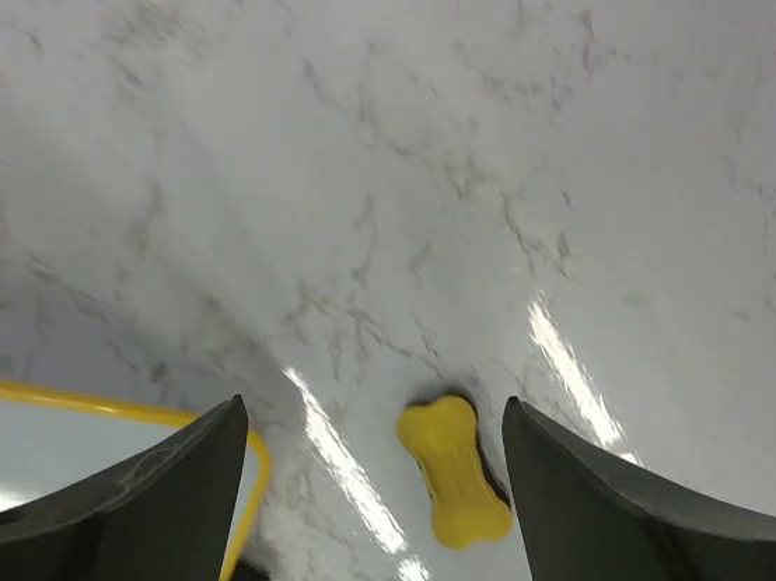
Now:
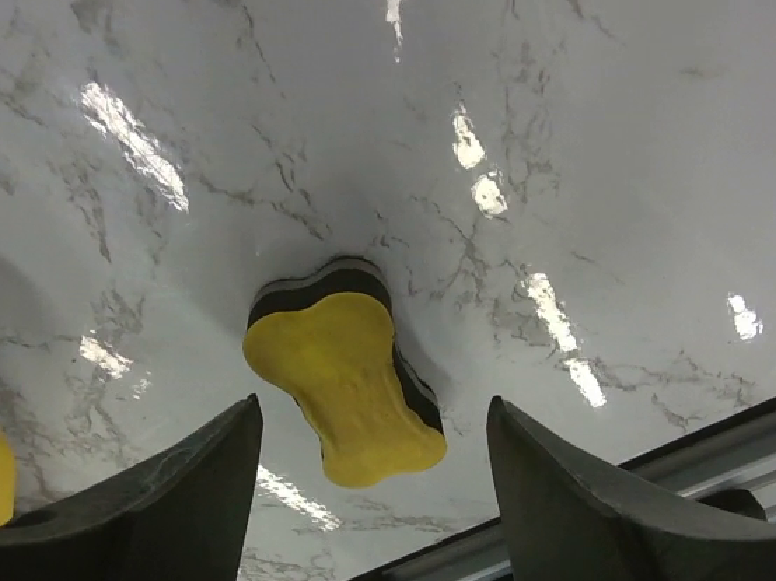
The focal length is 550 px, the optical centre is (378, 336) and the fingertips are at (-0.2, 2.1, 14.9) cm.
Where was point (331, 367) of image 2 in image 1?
[441, 445]
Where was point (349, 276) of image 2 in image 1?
[455, 395]
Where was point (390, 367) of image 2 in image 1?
[474, 448]
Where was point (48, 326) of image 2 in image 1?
[298, 416]
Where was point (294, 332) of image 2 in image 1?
[422, 419]
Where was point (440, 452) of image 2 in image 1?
[507, 524]
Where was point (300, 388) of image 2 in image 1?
[423, 457]
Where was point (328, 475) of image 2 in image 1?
[434, 532]
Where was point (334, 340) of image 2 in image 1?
[443, 426]
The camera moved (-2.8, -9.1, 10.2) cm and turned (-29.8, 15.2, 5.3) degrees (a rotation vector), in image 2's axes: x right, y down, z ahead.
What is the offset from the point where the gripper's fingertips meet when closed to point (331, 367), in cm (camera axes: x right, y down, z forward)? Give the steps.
Same point in image 1: (441, 445)
Lens distortion: small
Corrected for the turn = (441, 445) rotated by (29.8, -15.2, -5.3) degrees = (287, 150)
Disparity in y = 150 − 367 = -217 px
Pixels from centre = 150 − 336 = -186 px
Depth = (focal length × move down − pixels from centre × move ahead) / disparity = (550 × (-9.1) − (-186) × 10.2) / (-217) = (-5005 − (-1897.2)) / (-217) = -3107.8 / (-217) = 14.3 cm
Right of the camera = (x − centre x) × depth / focal length = (331 − 378) × 14.3 / 550 = -1.2 cm
Down from the camera = (y − centre y) × depth / focal length = (367 − 336) × 14.3 / 550 = 0.8 cm
From the fingertips = (right, down, depth) − fingertips = (-1.2, 0.8, 14.3) − (-0.2, 2.1, 14.9) = (-1.0, -1.3, -0.6) cm
Would closing now pinch that exact spot? maybe
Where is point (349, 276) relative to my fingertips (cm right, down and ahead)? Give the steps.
Same point in image 1: (455, 395)
Lens distortion: small
Corrected for the turn = (455, 395) rotated by (29.8, -15.2, -5.3) degrees = (296, 93)
Disparity in y = 93 − 276 = -183 px
Pixels from centre = 93 − 336 = -243 px
Depth = (focal length × move down − pixels from centre × move ahead) / disparity = (550 × (-9.1) − (-243) × 10.2) / (-183) = (-5005 − (-2478.6)) / (-183) = -2526.4 / (-183) = 13.8 cm
Right of the camera = (x − centre x) × depth / focal length = (349 − 378) × 13.8 / 550 = -0.7 cm
Down from the camera = (y − centre y) × depth / focal length = (276 − 336) × 13.8 / 550 = -1.5 cm
From the fingertips = (right, down, depth) − fingertips = (-0.7, -1.5, 13.8) − (-0.2, 2.1, 14.9) = (-0.5, -3.6, -1.1) cm
Would closing now pinch that exact spot? no
